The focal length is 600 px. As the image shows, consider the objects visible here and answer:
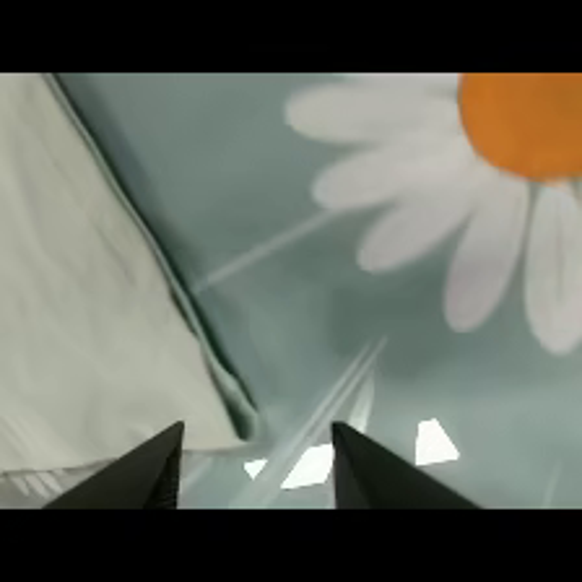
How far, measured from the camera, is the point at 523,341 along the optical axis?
0.474 ft

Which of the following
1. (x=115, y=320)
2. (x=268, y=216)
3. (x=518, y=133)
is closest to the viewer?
(x=518, y=133)

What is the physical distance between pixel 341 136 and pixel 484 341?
62 millimetres

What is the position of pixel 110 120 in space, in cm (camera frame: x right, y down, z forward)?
(-4.2, -6.0, 17.7)

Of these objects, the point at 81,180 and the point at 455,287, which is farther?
the point at 81,180

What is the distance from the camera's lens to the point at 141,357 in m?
0.223

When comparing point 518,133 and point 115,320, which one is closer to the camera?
point 518,133

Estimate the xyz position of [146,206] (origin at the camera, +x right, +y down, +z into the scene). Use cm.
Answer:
(-3.3, -3.7, 18.6)

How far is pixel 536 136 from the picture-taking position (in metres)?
0.121

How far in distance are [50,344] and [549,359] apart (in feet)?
0.579

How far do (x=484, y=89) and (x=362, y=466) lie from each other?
0.097m

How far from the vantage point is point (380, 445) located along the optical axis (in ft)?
0.576

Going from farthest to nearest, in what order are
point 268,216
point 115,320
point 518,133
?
point 115,320 → point 268,216 → point 518,133

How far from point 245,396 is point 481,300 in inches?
3.62

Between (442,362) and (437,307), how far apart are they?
0.65 inches

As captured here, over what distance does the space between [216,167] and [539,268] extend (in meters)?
0.086

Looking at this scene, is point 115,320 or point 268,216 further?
point 115,320

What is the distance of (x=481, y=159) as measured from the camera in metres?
0.128

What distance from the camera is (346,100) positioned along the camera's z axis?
0.137 meters

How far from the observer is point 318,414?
0.195m

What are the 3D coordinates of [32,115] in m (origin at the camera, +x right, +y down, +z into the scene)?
(-0.070, -0.066, 0.191)

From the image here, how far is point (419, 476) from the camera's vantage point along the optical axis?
14.9cm

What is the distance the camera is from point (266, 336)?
0.618 feet
